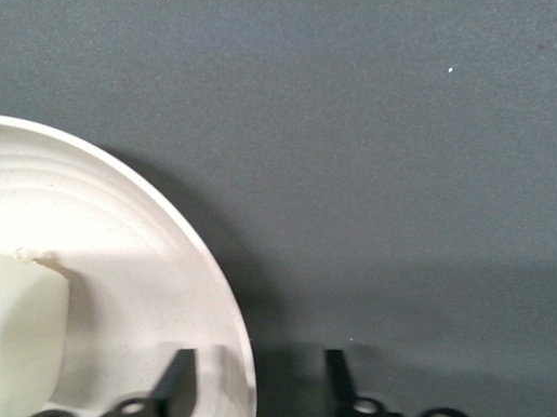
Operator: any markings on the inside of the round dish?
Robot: Yes, there are faint curved ridges following the rim.
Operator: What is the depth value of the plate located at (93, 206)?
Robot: 16.2cm
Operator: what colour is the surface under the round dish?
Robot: dark grey
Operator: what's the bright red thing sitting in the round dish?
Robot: it's not red, it's off-white
